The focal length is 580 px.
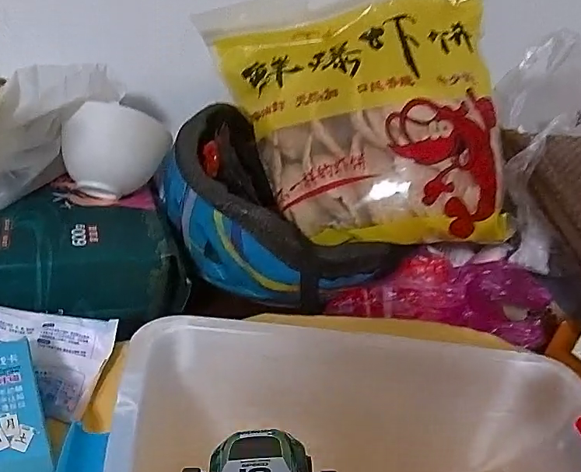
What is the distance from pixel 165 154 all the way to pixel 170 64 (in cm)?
10.5

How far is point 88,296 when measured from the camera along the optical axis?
1.385 feet

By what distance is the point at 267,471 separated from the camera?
0.418 feet

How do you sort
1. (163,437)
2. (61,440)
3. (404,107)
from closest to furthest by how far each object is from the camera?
1. (163,437)
2. (61,440)
3. (404,107)

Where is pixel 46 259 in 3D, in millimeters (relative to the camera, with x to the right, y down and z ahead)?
(-181, 12, 406)

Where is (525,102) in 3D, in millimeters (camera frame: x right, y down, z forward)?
(228, -139, 530)

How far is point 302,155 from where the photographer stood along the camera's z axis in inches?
20.01

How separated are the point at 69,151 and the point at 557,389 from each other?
1.329ft

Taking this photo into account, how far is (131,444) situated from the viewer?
0.732ft

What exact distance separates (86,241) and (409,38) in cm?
33.1

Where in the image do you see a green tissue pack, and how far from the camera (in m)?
[11, 266], 0.394 m

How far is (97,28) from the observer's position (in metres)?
0.498

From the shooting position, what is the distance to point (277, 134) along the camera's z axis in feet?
1.697

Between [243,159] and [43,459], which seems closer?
[43,459]

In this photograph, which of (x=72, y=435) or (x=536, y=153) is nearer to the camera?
(x=72, y=435)

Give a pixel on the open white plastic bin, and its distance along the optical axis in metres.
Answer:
(533, 375), 0.323 metres

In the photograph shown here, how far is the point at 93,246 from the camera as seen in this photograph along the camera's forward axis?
430 mm

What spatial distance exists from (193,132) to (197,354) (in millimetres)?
264

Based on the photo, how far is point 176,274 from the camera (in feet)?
1.489
